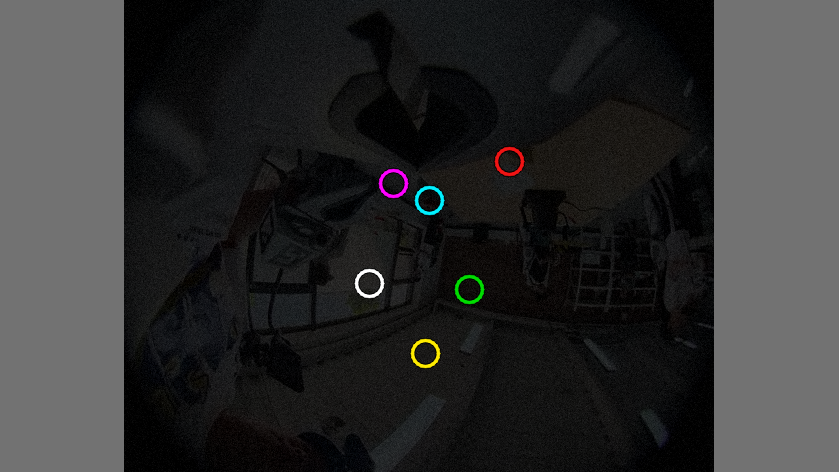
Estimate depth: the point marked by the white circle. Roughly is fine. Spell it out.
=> nine feet
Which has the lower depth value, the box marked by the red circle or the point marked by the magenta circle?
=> the box marked by the red circle
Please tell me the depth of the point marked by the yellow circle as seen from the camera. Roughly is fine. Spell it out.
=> seven feet
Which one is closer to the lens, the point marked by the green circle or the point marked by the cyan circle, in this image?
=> the point marked by the cyan circle
